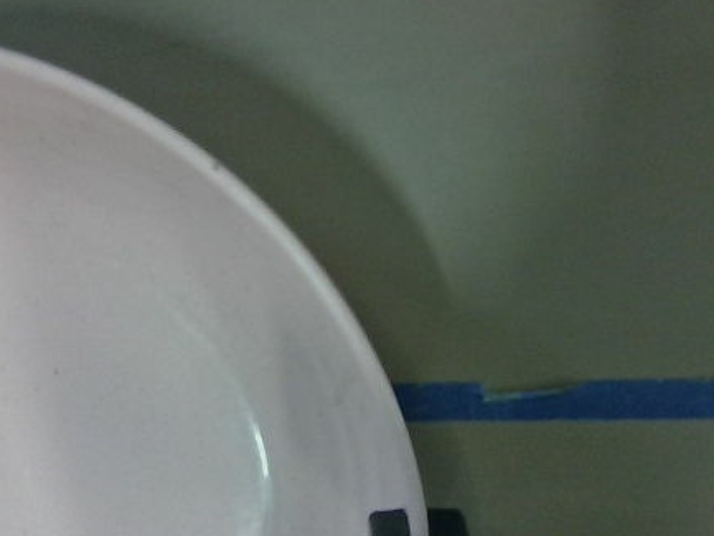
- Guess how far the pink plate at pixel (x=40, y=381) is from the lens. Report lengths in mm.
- 176 mm.
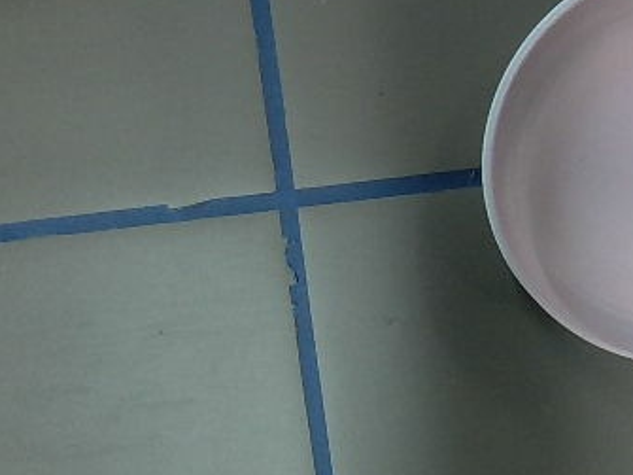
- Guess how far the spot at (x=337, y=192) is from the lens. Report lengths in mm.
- 480 mm.
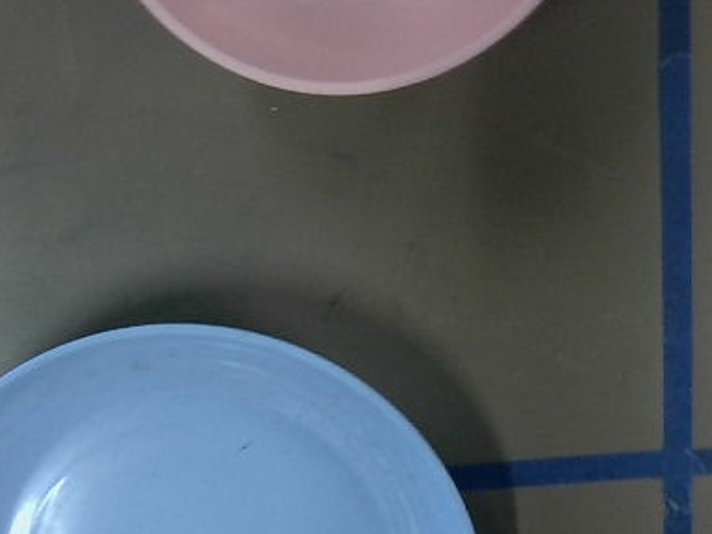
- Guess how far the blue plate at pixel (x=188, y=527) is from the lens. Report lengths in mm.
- 298 mm.
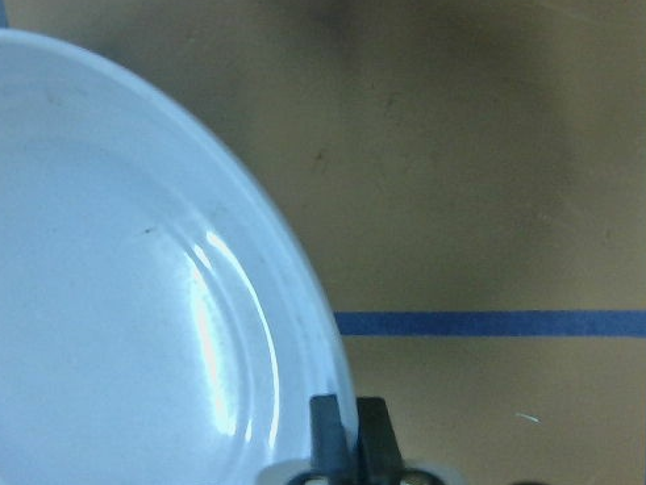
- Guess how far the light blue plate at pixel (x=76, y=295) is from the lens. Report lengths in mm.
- 201 mm.
